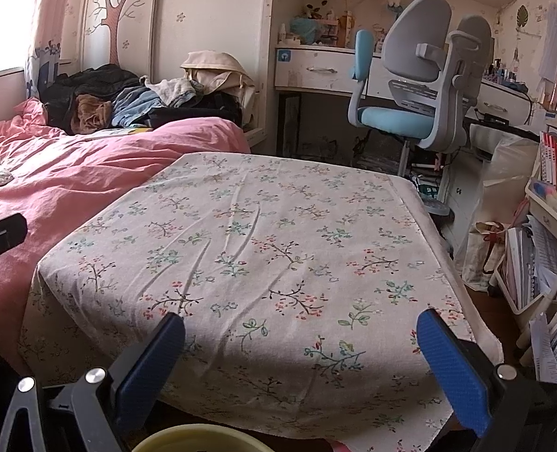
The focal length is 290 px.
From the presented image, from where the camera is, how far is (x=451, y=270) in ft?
0.98

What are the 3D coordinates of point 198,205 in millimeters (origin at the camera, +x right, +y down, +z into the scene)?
(-126, -32, 440)

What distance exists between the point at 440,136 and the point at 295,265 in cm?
68.6

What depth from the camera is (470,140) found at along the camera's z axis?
101.6cm

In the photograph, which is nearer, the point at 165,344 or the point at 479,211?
the point at 165,344

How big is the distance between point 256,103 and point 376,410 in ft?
4.05

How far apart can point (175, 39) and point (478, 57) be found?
4.446 feet

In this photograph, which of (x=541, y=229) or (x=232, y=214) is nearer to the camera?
(x=232, y=214)

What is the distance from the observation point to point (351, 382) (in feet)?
0.67

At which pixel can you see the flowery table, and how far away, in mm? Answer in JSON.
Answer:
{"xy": [264, 248], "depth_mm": 340}

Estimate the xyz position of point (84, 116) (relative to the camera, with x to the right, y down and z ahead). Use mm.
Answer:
(-904, -508, 1030)

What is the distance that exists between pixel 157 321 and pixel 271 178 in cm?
38.6

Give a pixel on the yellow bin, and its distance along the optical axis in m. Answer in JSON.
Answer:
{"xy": [160, 448], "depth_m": 0.261}

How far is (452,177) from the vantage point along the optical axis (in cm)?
114.2

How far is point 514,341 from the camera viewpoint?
63.8 centimetres

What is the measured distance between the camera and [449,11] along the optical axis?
569mm

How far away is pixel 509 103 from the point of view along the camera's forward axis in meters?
0.92

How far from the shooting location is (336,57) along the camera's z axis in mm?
1093

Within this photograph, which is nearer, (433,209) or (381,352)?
(381,352)
